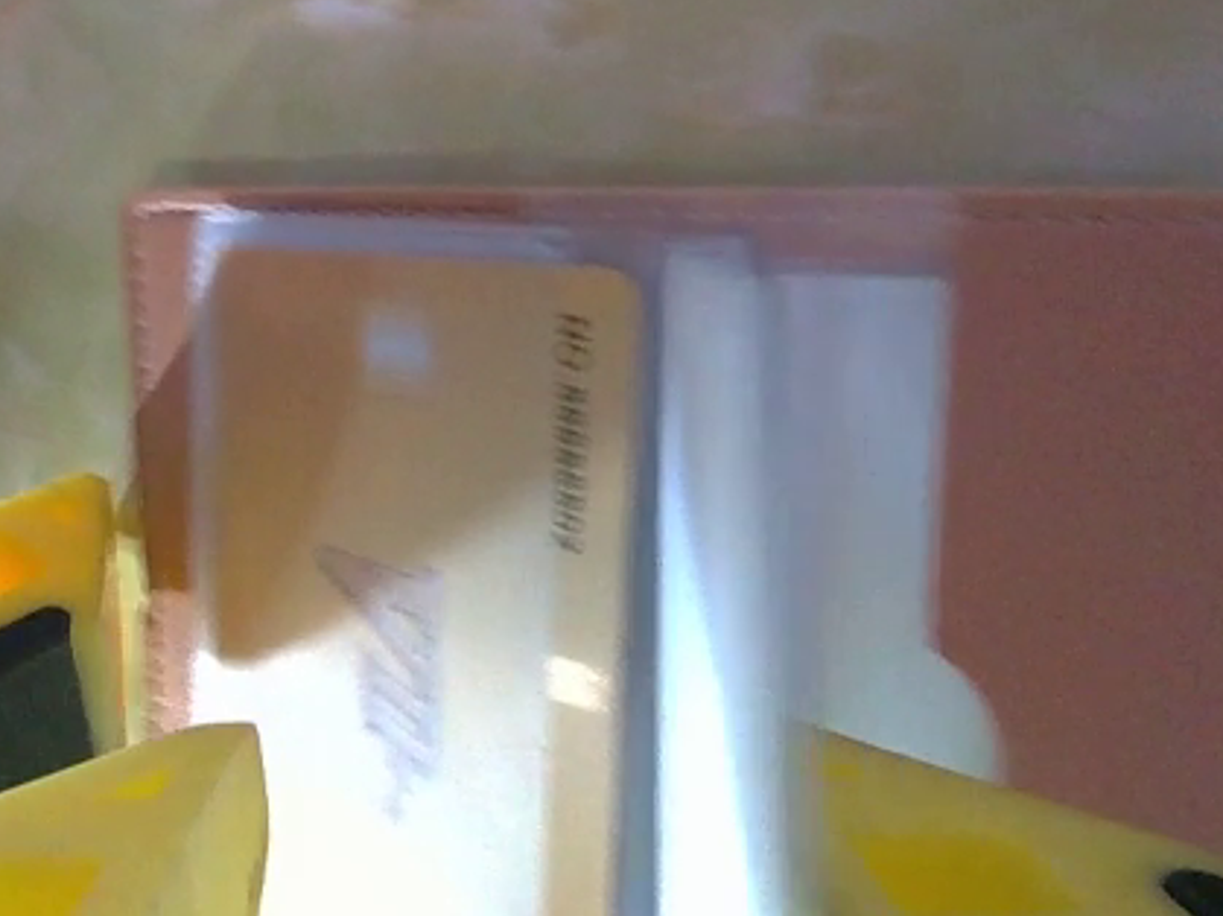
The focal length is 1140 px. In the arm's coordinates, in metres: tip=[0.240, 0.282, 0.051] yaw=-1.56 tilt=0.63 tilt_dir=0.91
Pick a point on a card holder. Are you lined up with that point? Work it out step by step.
Card holder: pixel (1145, 468)
Spot straight below the gripper: (613, 652)
Offset right in the image ~ 0.048 m
Offset up in the image ~ 0.021 m
Image right, in the arm's axes = (cos(yaw), sin(yaw)) = (cos(-1.56), sin(-1.56)) = (0.011, -1.000)
Image up, in the arm's axes = (-sin(yaw), cos(yaw)) = (1.000, 0.011)
Move = offset right * image right + offset up * image up = 0.048 * (0.011, -1.000) + 0.021 * (1.000, 0.011) = (0.022, -0.048) m
New position = tip + move = (0.240, 0.282) + (0.022, -0.048) = (0.262, 0.234) m
Length of the move = sqrt(0.022**2 + (-0.048)**2) = 0.053 m
Lined up (within 0.02 m)? 0.053 >= 0.02, so no
